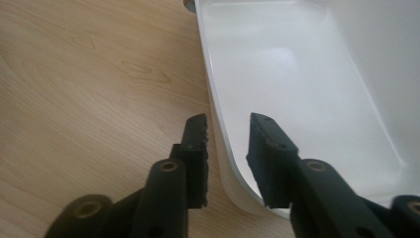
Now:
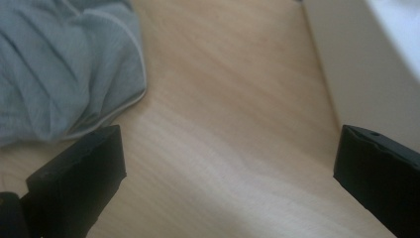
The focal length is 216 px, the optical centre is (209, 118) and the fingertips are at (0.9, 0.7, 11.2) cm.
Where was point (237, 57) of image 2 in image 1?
[111, 99]
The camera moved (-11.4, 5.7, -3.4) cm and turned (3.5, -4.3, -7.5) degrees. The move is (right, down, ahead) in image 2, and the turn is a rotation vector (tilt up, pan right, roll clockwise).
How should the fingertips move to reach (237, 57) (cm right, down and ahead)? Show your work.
Same point in image 1: (111, 99)
Lens distortion: small
Corrected for the turn = (111, 99) rotated by (-3.5, 4.3, 7.5) degrees = (133, 101)
Shift in x = 133 - 237 = -104 px
Pixels from centre = 133 - 209 = -76 px
Depth = (focal length * move right - pixels from centre * move ahead) / shift = (216 * (-11.4) - (-76) * (-3.4)) / (-104) = (-2462.4 - 258.4) / (-104) = -2720.8 / (-104) = 26.2 cm
Right of the camera = (x - centre x) * depth / focal length = (237 - 209) * 26.2 / 216 = 3.4 cm
Down from the camera = (y - centre y) * depth / focal length = (57 - 118) * 26.2 / 216 = -7.4 cm
Offset = (right, down, depth) - fingertips = (3.4, -7.4, 26.2) - (0.9, 0.7, 11.2) = (2.5, -8.1, 15.0) cm
Would the fingertips close on that exact spot? no
